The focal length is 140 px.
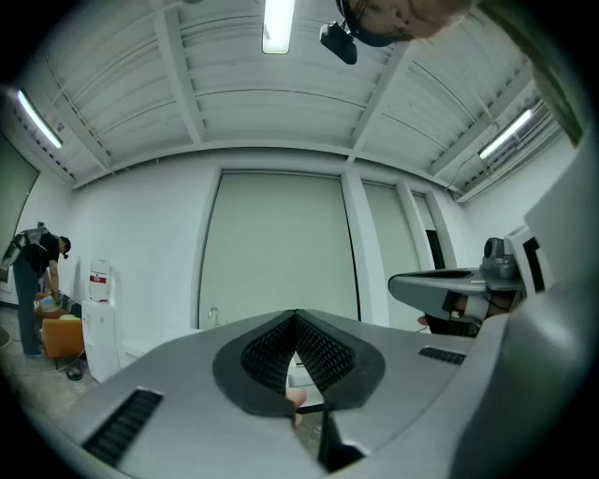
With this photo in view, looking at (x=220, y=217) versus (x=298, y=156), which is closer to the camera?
(x=220, y=217)

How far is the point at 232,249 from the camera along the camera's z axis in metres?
1.264

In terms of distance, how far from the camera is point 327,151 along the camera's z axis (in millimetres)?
1513

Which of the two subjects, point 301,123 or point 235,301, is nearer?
point 235,301

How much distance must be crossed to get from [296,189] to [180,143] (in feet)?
5.022

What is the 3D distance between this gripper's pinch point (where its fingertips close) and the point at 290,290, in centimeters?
120.2

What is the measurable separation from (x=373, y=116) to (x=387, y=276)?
1.741 metres

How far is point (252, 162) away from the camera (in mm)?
1466

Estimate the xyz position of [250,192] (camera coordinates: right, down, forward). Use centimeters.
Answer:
(-53.6, -53.5, 149.4)

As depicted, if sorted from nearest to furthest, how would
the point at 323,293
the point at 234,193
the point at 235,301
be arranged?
the point at 235,301 → the point at 323,293 → the point at 234,193

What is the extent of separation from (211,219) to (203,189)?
32.4 centimetres

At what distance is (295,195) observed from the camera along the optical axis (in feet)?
5.168

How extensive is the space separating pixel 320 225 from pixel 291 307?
34.27 inches

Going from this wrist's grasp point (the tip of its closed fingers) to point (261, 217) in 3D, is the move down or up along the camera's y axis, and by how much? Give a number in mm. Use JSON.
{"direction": "up", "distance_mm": 285}

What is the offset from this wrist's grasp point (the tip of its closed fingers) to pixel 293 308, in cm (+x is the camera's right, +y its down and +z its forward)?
(-5.2, 55.9, 108.3)

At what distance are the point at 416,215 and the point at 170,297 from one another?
9.478ft

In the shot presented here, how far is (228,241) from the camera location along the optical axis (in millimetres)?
1279

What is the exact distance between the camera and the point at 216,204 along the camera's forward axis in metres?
1.380

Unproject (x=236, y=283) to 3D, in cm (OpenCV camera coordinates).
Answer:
(-55.2, 39.3, 117.2)

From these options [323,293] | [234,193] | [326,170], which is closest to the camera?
[323,293]

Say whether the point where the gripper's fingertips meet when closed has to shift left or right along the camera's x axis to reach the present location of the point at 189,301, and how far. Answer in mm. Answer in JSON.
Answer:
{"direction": "left", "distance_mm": 877}

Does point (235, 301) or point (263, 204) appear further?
point (263, 204)

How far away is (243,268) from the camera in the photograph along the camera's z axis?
122.7 cm

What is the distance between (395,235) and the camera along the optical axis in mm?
1623

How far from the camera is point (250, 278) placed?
3.969 ft

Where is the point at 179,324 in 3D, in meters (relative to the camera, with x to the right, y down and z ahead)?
(-0.958, 0.680, 0.836)

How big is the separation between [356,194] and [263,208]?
106.2 centimetres
